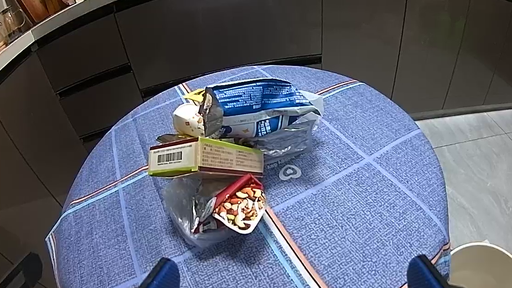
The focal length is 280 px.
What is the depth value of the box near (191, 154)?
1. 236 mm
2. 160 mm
1. 236 mm
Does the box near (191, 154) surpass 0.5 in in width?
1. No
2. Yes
2. Yes
